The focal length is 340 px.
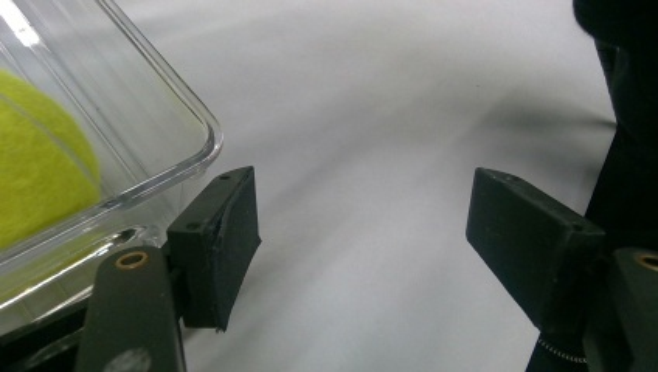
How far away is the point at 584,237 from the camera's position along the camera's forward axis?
70mm

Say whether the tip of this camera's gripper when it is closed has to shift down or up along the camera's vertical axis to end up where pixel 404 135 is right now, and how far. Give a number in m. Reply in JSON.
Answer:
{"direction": "up", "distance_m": 0.033}

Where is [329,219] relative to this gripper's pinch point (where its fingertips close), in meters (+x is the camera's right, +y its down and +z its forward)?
(-0.010, 0.014, 0.054)

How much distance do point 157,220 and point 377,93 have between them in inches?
5.97

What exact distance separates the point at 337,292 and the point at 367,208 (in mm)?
47

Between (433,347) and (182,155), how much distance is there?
0.146 m

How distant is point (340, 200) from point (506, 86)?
195 mm

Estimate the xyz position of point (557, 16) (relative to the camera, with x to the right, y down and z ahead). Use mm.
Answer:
(259, -193, 378)

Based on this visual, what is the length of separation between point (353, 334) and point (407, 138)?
120 mm

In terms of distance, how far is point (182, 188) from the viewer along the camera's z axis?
5.80 inches

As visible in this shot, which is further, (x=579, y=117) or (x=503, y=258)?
(x=579, y=117)

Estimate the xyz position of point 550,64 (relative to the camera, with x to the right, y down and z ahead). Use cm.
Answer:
(21.0, -11.6, 31.8)

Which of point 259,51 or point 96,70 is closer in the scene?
point 96,70

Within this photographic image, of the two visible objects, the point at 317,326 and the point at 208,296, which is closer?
the point at 208,296

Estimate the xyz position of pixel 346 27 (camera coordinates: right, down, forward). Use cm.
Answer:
(1.3, -11.5, 24.3)

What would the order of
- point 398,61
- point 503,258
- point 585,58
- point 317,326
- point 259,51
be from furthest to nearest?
point 585,58, point 398,61, point 259,51, point 317,326, point 503,258

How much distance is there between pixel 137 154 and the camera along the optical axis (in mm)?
149

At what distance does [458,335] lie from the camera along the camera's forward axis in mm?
160

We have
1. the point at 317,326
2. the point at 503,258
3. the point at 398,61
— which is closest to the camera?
the point at 503,258

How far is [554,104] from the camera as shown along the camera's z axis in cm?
28.6

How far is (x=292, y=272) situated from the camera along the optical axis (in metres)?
0.148

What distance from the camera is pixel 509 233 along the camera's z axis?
8.8 centimetres

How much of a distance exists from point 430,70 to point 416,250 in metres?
0.146

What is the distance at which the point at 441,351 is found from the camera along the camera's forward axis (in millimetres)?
154

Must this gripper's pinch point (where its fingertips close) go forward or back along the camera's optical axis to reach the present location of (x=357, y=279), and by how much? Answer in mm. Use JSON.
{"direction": "forward", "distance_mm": 45}

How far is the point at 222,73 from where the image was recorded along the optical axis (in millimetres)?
186

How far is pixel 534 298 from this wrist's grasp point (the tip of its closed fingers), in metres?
0.056
